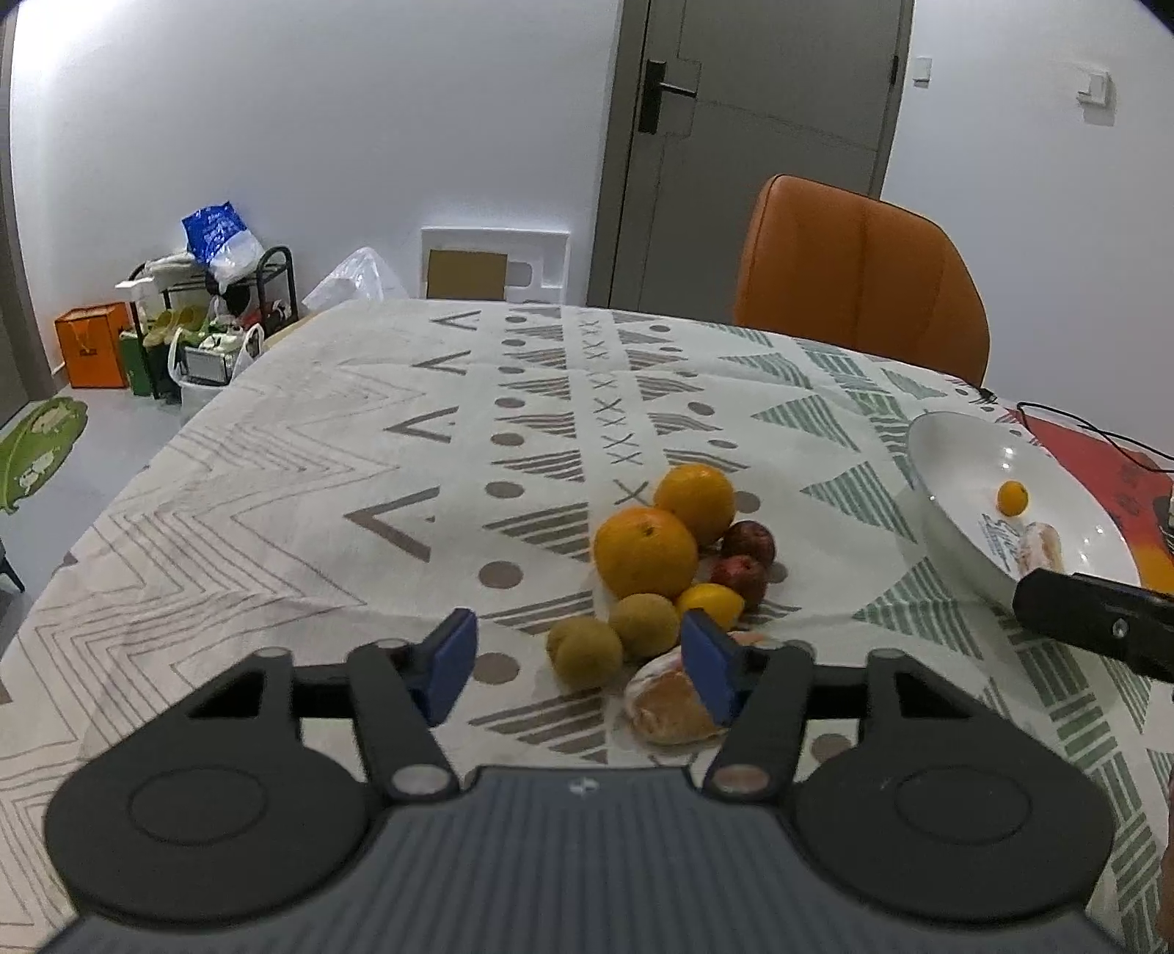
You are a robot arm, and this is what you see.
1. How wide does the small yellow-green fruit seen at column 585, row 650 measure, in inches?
1.0 in
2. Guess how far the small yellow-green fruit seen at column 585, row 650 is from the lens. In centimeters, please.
18.6 cm
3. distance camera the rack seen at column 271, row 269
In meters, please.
1.470 m
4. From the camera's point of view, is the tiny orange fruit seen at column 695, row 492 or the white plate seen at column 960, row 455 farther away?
The white plate
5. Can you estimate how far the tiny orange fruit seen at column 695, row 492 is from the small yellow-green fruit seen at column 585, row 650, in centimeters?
9.2 cm
